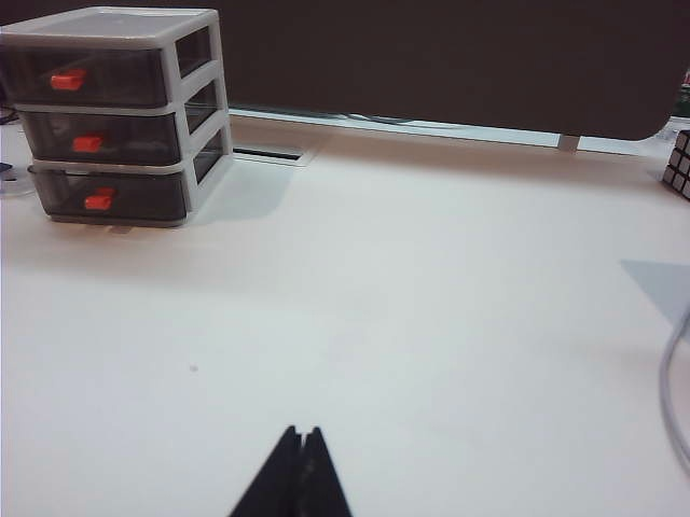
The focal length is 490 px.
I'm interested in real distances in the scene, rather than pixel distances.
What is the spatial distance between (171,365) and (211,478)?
0.09m

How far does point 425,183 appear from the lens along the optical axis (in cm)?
54.1

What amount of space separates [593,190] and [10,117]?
767 millimetres

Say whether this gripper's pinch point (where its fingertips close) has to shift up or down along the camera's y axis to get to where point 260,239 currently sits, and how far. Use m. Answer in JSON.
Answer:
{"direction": "up", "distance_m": 0.052}

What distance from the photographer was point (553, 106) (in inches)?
23.75

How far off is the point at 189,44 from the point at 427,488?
40.9 centimetres

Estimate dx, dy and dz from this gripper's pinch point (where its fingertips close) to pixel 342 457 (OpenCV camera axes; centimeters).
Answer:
(0.4, 6.5, 15.6)

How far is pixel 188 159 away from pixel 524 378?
1.060 ft

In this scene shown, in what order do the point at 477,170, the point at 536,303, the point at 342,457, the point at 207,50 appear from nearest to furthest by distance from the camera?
the point at 342,457 → the point at 536,303 → the point at 207,50 → the point at 477,170

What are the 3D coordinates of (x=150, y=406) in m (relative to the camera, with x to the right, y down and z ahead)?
(-0.112, 0.084, 0.275)

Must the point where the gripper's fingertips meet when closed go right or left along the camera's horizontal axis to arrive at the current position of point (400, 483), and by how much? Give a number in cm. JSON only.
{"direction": "right", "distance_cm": 3.3}

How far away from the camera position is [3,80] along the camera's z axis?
1.253ft

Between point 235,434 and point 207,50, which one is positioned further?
point 207,50

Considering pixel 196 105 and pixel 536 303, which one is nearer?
pixel 536 303

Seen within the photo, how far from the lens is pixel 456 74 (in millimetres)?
609

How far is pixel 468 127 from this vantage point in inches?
26.67

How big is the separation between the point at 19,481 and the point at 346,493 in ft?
0.51

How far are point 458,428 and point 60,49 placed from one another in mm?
384

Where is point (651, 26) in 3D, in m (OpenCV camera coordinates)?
(0.329, -0.252, 0.536)

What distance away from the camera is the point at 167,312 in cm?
34.4

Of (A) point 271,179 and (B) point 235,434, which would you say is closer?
(B) point 235,434

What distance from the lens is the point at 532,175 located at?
1.877ft

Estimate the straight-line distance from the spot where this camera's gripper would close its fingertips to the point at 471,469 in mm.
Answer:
182

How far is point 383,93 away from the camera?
0.64 m

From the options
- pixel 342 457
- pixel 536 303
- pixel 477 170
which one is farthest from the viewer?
pixel 477 170

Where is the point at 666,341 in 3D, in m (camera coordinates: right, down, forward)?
(0.215, 0.058, 0.335)

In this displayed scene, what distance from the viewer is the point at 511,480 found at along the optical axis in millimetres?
244
